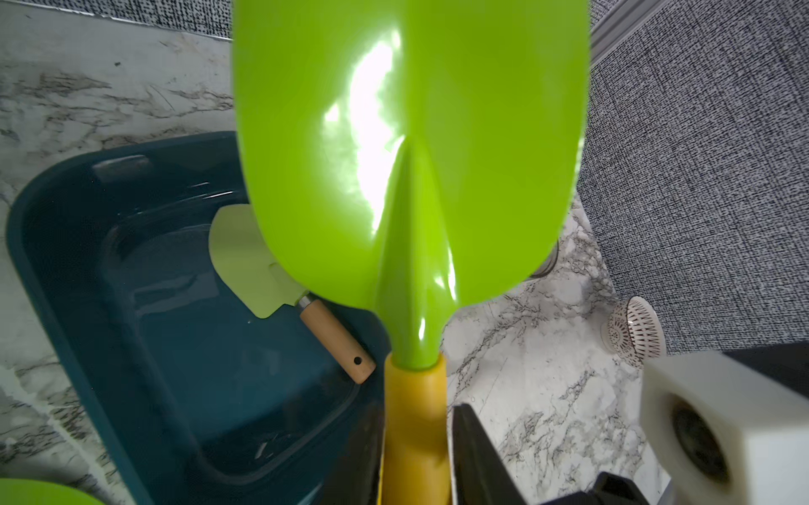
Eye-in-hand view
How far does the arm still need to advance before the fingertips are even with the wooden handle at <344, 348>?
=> Around 12.0 cm.
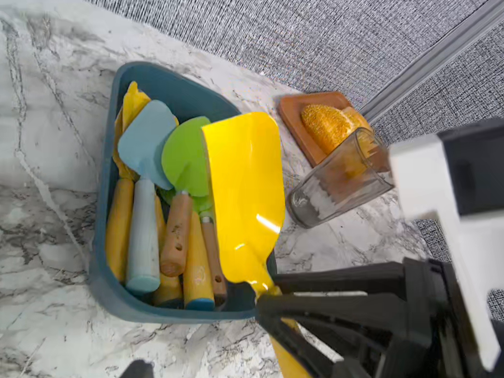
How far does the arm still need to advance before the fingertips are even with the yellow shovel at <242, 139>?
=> Around 11.3 cm.
